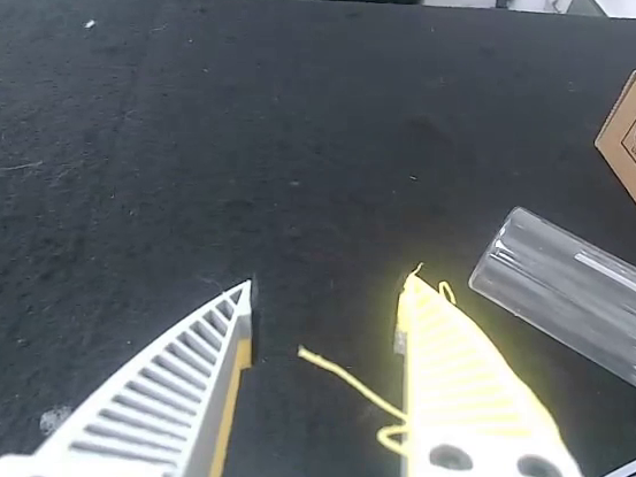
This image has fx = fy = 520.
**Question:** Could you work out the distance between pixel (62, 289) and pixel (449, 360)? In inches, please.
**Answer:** 7.2 in

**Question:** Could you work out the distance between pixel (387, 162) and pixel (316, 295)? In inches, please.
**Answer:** 3.9 in

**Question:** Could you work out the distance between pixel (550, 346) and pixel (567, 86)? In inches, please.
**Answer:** 8.5 in

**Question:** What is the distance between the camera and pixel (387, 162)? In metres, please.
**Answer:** 0.299 m

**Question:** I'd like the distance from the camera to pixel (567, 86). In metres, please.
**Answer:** 0.365 m

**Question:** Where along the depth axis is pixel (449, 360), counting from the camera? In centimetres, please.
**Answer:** 10.3 cm

